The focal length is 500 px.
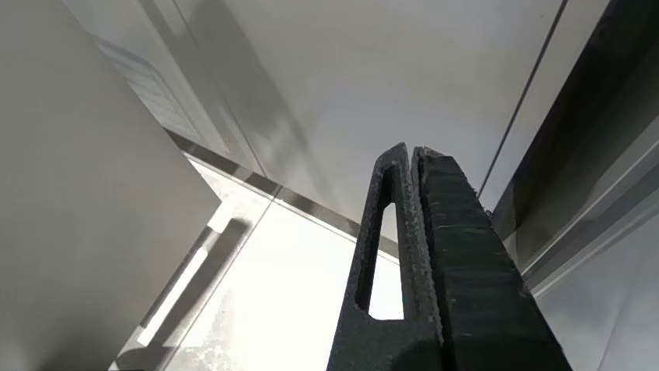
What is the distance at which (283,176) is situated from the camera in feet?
2.507

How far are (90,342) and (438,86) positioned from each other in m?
0.568

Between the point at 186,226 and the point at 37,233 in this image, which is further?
the point at 186,226

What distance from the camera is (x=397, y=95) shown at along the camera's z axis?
0.417 meters

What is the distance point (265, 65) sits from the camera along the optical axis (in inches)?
19.27

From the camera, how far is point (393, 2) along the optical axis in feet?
1.063

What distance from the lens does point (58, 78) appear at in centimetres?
44.7

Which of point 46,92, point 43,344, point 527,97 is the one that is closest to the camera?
point 527,97

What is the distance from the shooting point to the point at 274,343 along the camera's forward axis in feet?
2.603

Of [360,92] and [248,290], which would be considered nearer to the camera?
[360,92]

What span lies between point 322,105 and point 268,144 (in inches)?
7.66

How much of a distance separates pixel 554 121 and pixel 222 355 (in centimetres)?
64.1

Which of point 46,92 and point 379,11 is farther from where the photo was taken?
point 46,92

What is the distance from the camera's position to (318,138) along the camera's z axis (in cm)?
58.0

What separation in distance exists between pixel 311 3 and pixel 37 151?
281mm

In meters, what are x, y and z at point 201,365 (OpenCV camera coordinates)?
(-0.201, 0.283, 0.804)

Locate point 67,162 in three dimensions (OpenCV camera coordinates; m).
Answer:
(-0.249, -0.022, 0.498)

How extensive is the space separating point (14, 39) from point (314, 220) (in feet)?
1.811

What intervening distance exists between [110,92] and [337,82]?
227mm

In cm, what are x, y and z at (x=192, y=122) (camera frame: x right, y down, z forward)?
(-20.1, -9.3, 75.4)

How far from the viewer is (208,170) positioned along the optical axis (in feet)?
3.125

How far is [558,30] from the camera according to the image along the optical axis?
0.276 metres

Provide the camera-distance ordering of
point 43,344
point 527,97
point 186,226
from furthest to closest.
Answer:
point 186,226 → point 43,344 → point 527,97
